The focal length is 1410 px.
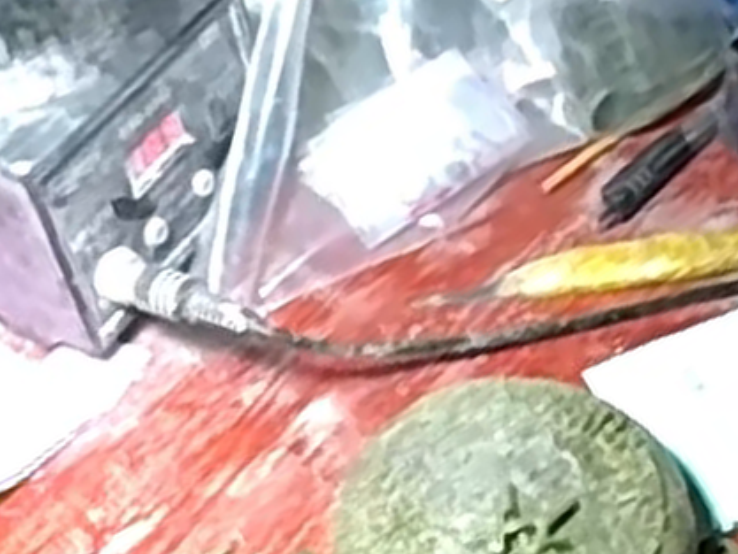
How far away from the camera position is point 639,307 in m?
0.49

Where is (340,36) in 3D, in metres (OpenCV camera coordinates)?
(-0.011, -0.093, 0.547)

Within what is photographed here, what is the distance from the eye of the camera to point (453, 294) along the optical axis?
0.51 metres

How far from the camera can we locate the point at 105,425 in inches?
19.00

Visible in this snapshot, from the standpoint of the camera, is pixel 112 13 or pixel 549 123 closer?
pixel 112 13

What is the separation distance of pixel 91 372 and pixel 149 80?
10.5 cm

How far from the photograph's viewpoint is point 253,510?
45.8 cm

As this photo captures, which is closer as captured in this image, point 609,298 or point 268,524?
point 268,524

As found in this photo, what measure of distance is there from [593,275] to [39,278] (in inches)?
7.61

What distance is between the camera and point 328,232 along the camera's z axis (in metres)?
0.54

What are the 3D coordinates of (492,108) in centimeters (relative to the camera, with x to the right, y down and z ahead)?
(4.8, -6.5, 54.0)

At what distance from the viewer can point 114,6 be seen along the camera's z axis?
0.49 metres

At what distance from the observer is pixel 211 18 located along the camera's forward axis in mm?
495

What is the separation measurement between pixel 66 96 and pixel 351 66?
0.13 m

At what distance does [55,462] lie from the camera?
474 mm

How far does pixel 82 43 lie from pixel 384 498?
0.622 ft

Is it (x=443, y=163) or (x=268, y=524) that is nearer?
(x=268, y=524)

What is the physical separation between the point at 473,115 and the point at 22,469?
0.692 feet

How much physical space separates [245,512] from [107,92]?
14.3 centimetres

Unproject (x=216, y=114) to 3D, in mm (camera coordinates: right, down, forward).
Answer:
(-54, -58, 508)

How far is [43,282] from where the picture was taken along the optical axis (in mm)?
470
